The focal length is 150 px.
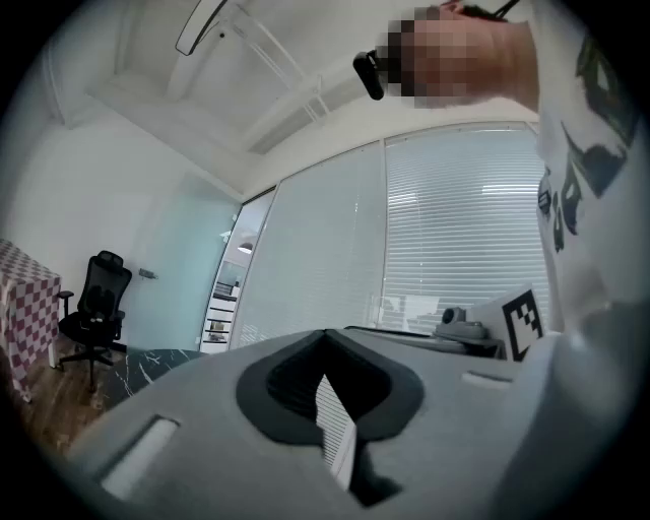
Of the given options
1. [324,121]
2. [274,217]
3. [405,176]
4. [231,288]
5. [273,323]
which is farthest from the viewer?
[231,288]

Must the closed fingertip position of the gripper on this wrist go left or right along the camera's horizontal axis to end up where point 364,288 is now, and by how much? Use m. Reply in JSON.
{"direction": "right", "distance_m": 0.171}

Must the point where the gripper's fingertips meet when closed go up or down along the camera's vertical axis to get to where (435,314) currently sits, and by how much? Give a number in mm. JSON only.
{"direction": "down", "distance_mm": 165}

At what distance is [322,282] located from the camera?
0.833 meters

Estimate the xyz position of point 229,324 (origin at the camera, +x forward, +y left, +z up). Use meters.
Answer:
(2.218, 1.632, -1.117)

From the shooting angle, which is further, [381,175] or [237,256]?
[237,256]

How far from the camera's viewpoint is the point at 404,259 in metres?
0.644

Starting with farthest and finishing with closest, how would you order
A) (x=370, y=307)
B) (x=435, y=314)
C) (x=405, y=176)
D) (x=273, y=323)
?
(x=273, y=323) > (x=405, y=176) > (x=370, y=307) > (x=435, y=314)

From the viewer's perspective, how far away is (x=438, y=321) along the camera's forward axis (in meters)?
0.485

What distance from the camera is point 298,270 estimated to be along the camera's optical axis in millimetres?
960

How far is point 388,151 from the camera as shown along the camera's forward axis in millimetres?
882

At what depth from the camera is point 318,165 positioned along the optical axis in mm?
1274

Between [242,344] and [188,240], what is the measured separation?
1.487 meters

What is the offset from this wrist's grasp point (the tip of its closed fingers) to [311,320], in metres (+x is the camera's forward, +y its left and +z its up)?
(0.677, 0.086, -0.280)

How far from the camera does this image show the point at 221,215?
189.5cm

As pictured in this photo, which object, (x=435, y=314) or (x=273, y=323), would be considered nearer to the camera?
(x=435, y=314)

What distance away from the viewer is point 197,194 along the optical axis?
5.184 ft

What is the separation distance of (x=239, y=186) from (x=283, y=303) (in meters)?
2.225

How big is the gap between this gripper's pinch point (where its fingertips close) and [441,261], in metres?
0.651

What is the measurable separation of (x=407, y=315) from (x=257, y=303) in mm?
991

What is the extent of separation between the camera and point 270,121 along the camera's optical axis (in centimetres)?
176.4

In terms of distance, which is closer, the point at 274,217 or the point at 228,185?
the point at 274,217

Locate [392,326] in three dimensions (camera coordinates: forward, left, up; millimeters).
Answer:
(576, -277, -283)

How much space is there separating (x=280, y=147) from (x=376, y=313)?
2708mm

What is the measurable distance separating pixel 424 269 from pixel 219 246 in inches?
90.95

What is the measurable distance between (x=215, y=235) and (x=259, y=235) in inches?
39.09

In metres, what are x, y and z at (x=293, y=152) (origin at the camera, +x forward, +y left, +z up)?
(1.739, 0.426, 1.375)
